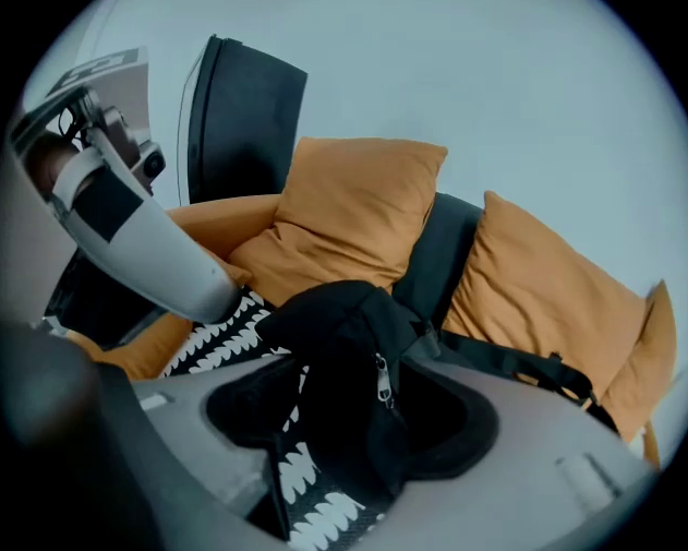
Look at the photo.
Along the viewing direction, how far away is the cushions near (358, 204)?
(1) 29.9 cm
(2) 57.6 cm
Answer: (1) 29.9 cm
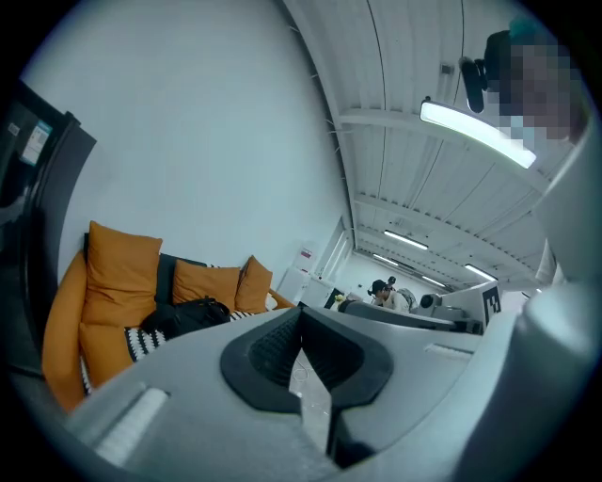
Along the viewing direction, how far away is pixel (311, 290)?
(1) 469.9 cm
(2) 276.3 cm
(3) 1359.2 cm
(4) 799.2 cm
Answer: (2) 276.3 cm
